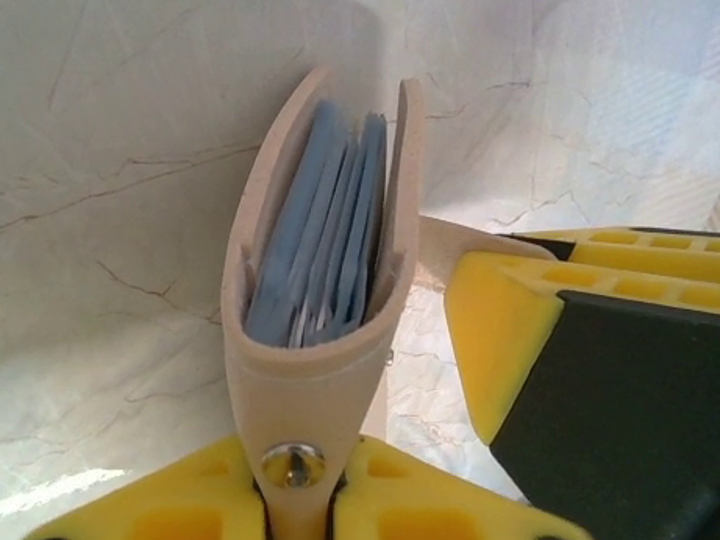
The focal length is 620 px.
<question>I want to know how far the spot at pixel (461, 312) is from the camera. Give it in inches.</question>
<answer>In camera coordinates, the spot at pixel (461, 312) has a depth of 5.5 in.</answer>
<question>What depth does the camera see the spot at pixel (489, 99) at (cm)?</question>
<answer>The spot at pixel (489, 99) appears at a camera distance of 17.2 cm.</answer>
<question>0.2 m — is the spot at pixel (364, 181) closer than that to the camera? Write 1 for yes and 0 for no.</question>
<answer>1</answer>
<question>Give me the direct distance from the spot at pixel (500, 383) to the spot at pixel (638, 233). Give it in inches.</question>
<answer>Taking depth into account, the spot at pixel (500, 383) and the spot at pixel (638, 233) are 2.4 in apart.</answer>
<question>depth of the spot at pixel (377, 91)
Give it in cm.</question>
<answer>The spot at pixel (377, 91) appears at a camera distance of 13.1 cm.</answer>
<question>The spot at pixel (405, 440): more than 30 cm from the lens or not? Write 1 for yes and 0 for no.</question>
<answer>0</answer>
